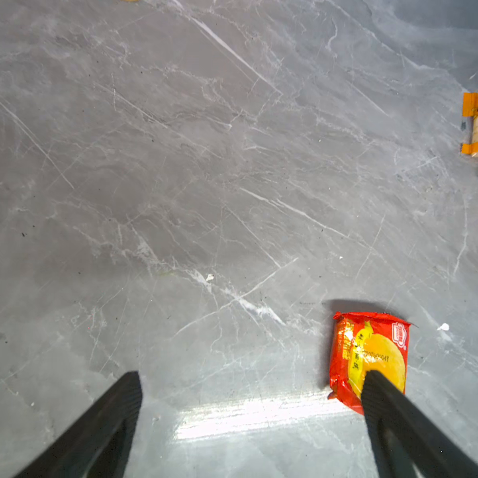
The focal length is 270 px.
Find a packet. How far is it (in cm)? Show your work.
Pixel: (370, 345)
Edges: (330, 360), (406, 366)
Apparent size = √((406 − 330)² + (366 − 360)²) = 76 px
Real size ≈ 7.4 cm
Depth = focal length × real size / apparent size = 270 × 7.4 / 76 = 26.3 cm
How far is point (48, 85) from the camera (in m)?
0.28
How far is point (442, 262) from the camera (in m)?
0.29
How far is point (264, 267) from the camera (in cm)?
27.2
